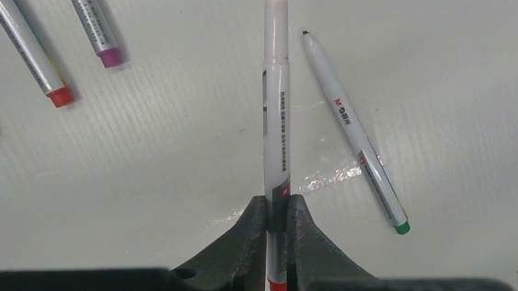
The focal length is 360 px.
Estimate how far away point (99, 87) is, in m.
0.18
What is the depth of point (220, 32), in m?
0.18
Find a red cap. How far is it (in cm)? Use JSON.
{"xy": [62, 97], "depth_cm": 17.4}
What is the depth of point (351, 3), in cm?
18.8
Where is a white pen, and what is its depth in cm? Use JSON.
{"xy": [362, 148], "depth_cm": 19.8}
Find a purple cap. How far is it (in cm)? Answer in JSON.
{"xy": [111, 56], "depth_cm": 17.3}
